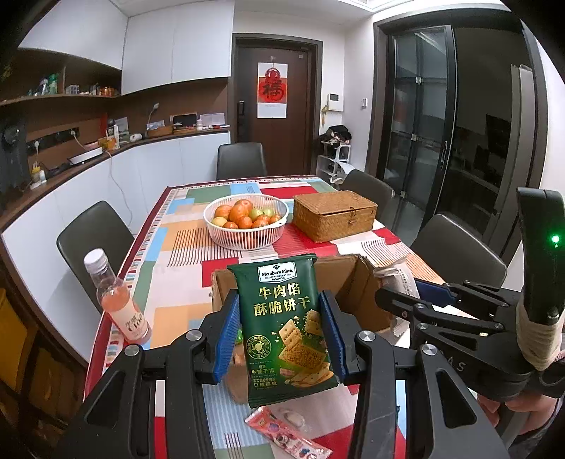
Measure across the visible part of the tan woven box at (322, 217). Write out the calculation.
Physical span ≈ 28.3 cm
Edges: (292, 220), (376, 212)
Span in pixels = √((376 − 292)² + (220 − 212)²) = 84 px
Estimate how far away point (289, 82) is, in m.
1.964
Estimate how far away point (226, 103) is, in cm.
179.4
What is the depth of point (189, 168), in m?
1.776
